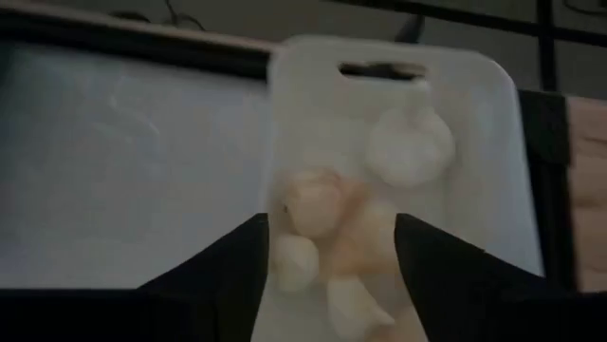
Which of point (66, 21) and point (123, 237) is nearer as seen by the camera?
point (123, 237)

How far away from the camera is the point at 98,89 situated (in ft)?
0.838

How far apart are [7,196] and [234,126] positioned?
0.569 feet

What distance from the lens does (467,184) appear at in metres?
0.183

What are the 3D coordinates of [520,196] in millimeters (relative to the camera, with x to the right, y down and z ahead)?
(103, 11, 148)

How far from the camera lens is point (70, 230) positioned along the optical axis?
21.8cm

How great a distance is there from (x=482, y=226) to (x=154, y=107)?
9.77 inches

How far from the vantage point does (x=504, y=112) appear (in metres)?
0.165

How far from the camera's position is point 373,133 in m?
0.213

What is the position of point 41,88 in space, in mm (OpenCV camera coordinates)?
(-222, -70, 255)

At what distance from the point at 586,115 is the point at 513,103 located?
0.532 feet

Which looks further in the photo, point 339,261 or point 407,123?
point 407,123

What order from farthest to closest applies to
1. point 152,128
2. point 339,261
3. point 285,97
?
point 152,128
point 285,97
point 339,261

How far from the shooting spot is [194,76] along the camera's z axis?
10.23 inches

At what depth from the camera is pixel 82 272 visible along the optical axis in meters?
0.209

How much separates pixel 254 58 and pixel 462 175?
7.23 inches

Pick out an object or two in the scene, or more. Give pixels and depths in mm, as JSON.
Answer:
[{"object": "falling garlic", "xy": [318, 205], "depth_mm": 178}]

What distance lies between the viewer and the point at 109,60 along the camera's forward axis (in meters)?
0.265
